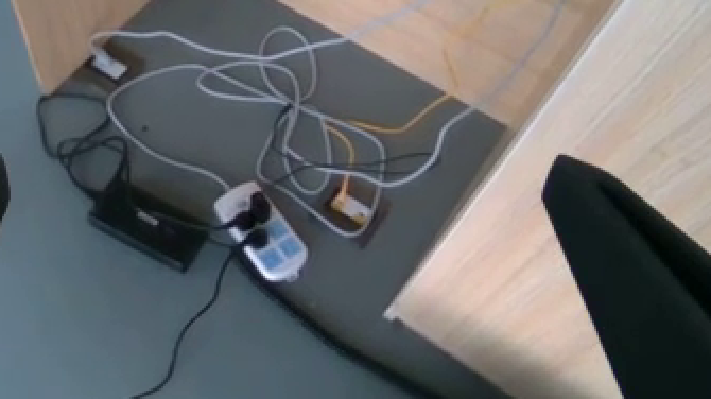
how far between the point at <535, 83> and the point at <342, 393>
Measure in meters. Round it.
0.59 m
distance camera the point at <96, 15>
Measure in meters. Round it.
1.15 m
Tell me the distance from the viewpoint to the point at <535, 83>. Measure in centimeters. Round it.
121 cm
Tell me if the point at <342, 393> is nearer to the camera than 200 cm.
yes
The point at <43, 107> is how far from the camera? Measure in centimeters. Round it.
113 cm
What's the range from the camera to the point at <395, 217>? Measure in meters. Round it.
1.19 m
